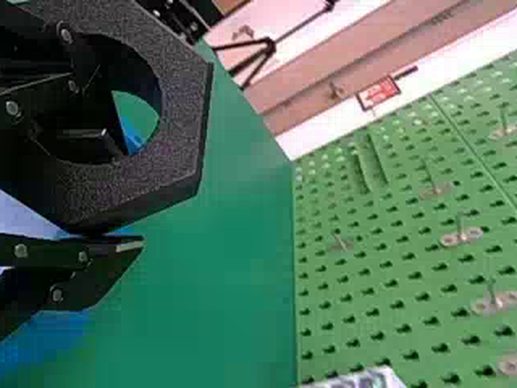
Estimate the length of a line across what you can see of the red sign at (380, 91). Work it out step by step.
True span: about 17.4 cm
Edges: (358, 104), (396, 82)
Apparent span = sqrt((396 - 358)^2 + (104 - 82)^2) = 44 px
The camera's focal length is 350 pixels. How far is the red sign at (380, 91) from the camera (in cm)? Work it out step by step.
Distance = focal length * true span / apparent span = 350 * 17.4 / 44 = 138.4 cm
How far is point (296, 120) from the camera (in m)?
1.799
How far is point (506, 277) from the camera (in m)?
0.594
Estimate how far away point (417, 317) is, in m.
0.630
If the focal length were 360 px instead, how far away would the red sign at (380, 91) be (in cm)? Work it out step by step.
Distance = focal length * true span / apparent span = 360 * 17.4 / 44 = 142.4 cm
